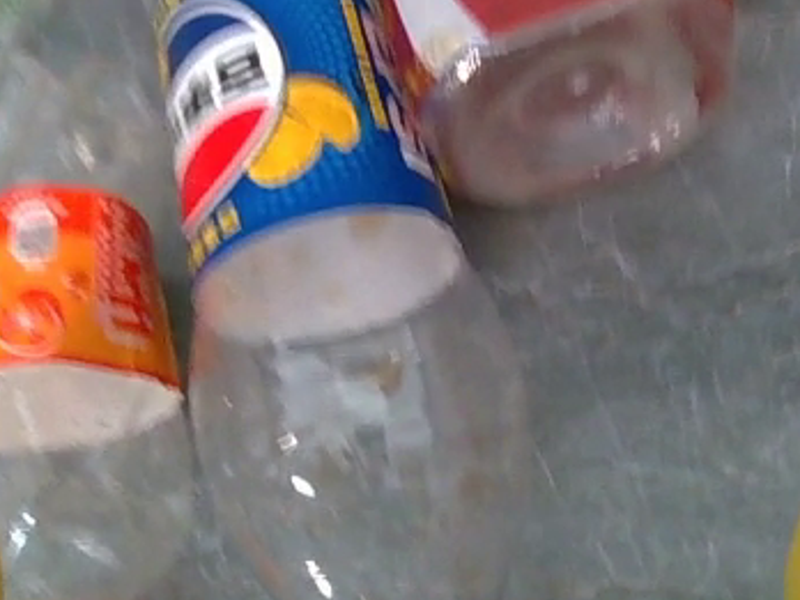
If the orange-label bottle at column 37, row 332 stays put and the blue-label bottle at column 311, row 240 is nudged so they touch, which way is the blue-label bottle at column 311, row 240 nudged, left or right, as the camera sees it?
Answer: left
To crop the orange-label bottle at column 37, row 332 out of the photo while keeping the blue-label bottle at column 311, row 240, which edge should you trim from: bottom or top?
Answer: bottom
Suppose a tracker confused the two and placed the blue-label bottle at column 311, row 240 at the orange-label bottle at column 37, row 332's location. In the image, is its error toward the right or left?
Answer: left
